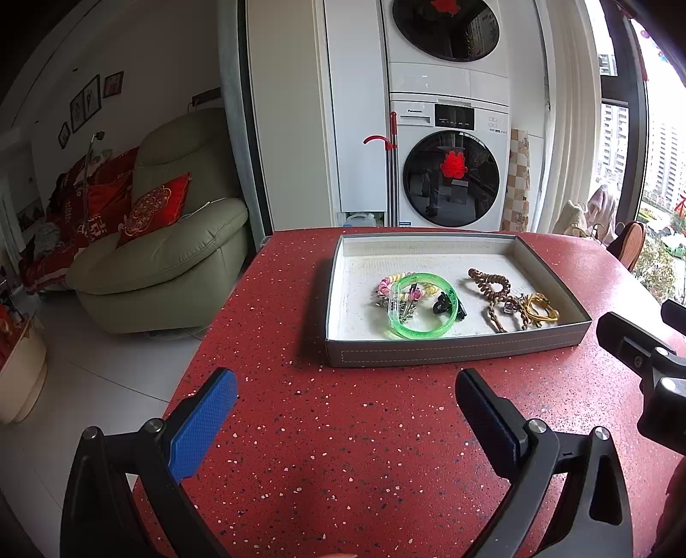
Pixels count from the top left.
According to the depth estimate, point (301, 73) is 26.6 inches from the camera.
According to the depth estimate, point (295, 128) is 31.8 inches from the camera.
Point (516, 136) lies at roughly 38.2 inches from the camera.
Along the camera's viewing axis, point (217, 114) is 42.9 inches out.
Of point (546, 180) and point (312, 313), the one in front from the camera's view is point (312, 313).
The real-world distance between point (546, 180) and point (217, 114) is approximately 75.6 inches.
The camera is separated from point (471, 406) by 3.5 inches.
